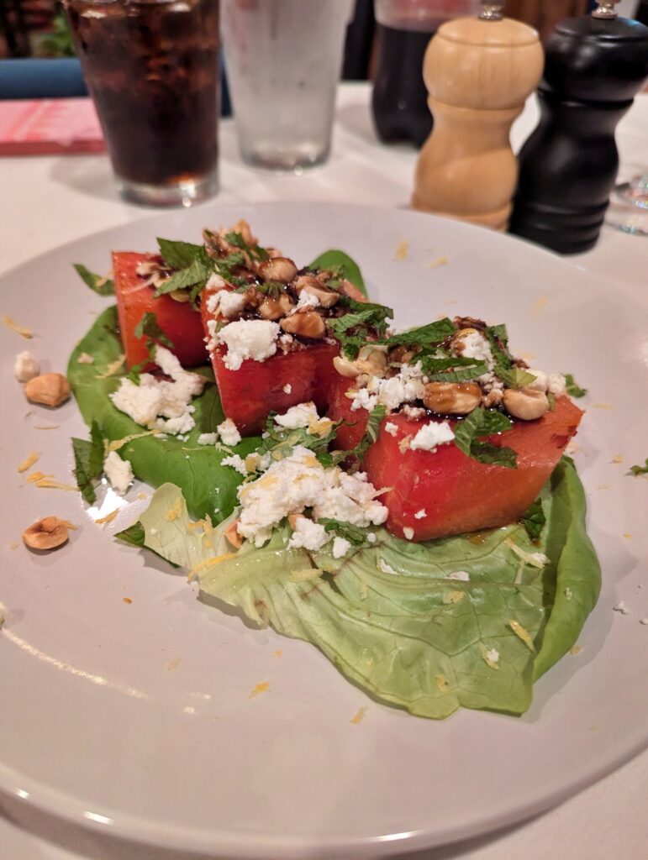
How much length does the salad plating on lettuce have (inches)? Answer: 8.5in.
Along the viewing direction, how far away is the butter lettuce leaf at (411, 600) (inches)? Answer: 11.7in.
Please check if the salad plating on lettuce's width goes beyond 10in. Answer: No.
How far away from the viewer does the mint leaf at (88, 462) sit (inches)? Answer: 13.4in.
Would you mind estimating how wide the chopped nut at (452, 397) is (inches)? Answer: 0.4in.
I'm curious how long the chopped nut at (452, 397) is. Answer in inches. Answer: 0.8in.
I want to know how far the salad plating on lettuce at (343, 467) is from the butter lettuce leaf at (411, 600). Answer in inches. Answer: 2.5in.
